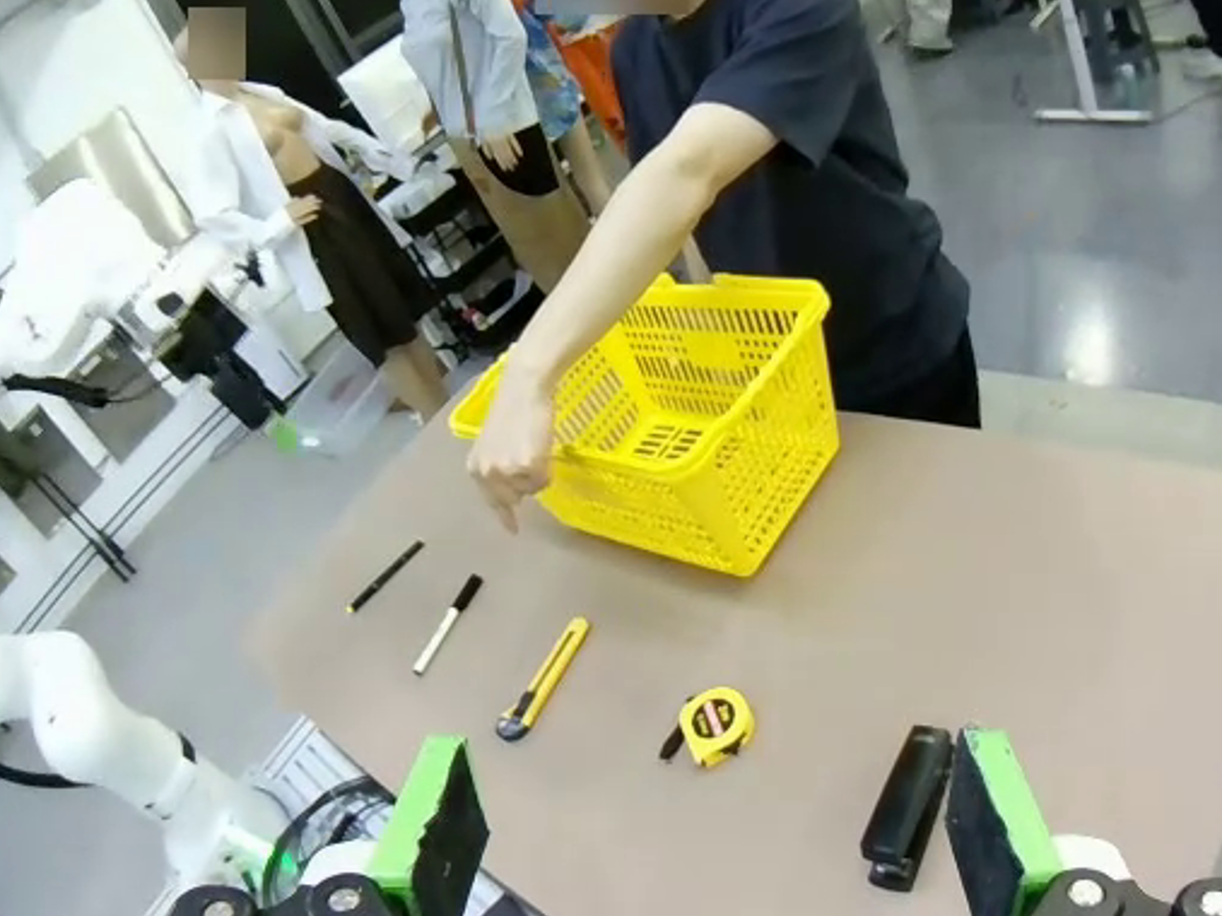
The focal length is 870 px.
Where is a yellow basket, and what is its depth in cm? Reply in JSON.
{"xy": [714, 488], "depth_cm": 72.9}
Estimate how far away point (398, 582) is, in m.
1.054
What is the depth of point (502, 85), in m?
2.029
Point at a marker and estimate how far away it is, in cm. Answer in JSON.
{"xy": [415, 548], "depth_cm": 109.5}
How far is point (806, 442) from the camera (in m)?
0.829
